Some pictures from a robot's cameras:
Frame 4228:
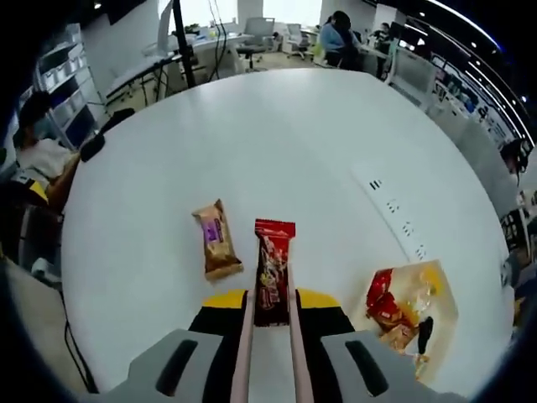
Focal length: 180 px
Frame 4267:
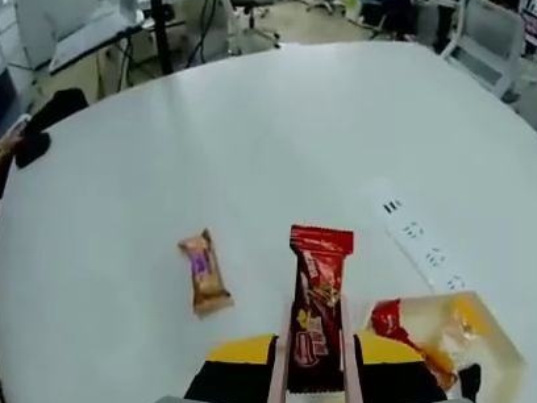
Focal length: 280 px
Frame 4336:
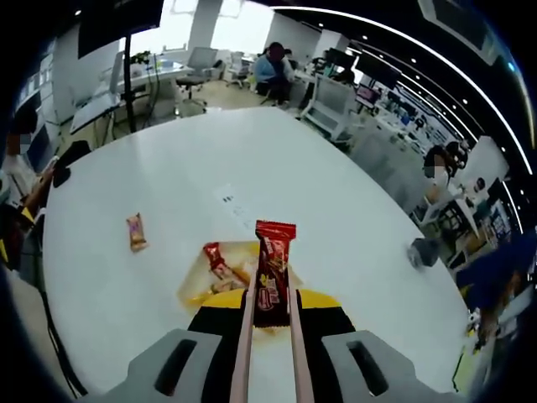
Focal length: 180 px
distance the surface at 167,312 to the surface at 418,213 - 201.2 centimeters
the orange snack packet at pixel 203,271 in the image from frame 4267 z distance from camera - 25.9 centimeters
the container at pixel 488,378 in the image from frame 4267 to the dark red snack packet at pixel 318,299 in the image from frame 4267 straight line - 24.1 centimeters
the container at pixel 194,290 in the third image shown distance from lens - 27.1 centimeters
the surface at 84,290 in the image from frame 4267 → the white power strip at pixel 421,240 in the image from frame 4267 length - 40.3 centimeters
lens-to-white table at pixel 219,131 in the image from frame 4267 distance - 41.4 centimeters
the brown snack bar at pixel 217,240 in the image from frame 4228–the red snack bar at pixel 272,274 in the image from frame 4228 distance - 7.0 centimeters
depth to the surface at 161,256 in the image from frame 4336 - 29.0 centimeters
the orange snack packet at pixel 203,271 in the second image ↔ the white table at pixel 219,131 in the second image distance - 23.3 centimeters
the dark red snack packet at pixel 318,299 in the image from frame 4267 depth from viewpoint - 13.6 centimeters
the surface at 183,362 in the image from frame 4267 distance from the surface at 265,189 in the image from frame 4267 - 21.7 centimeters
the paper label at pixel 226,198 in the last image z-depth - 42.1 centimeters
